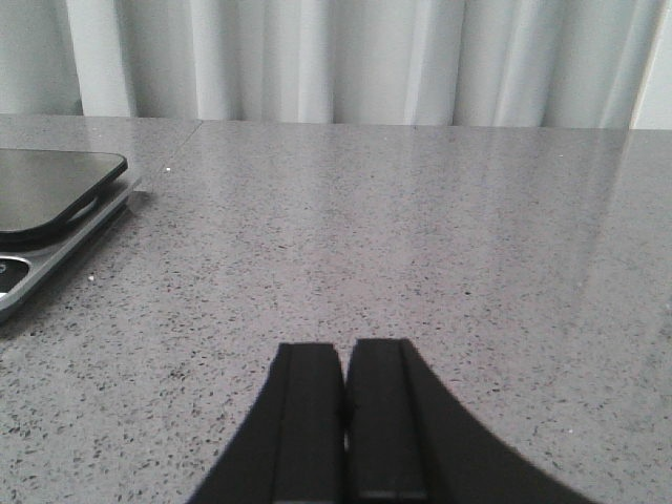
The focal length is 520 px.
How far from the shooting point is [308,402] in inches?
3.40

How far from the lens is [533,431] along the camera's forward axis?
21.5cm

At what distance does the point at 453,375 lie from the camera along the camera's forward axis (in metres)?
0.244

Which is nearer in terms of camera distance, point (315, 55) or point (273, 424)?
point (273, 424)

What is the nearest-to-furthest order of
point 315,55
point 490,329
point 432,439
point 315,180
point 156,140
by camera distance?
1. point 432,439
2. point 490,329
3. point 315,180
4. point 156,140
5. point 315,55

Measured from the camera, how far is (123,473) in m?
0.191

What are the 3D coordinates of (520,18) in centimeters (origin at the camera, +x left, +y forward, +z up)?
(-23.0, 64.0, 27.2)

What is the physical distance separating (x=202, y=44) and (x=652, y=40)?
1.857 feet

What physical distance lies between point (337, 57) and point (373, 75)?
0.172 feet

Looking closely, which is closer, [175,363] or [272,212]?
[175,363]

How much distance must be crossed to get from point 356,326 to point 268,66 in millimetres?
492

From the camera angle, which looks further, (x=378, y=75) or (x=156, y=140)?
(x=378, y=75)

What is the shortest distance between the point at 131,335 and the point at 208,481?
0.704 ft

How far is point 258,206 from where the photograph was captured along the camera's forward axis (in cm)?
42.2

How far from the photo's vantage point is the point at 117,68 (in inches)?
25.29

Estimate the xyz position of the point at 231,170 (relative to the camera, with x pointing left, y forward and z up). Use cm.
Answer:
(9.7, 49.7, 6.7)

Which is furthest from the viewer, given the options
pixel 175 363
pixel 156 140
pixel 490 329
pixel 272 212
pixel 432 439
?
pixel 156 140

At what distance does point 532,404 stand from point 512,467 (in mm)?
179

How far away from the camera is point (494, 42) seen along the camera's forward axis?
2.187 feet

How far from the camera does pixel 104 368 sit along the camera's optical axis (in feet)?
0.792

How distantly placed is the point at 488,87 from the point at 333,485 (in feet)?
2.291

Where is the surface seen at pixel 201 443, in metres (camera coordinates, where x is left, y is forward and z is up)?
(0.052, 0.204, -0.080)

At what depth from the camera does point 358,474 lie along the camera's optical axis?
74mm
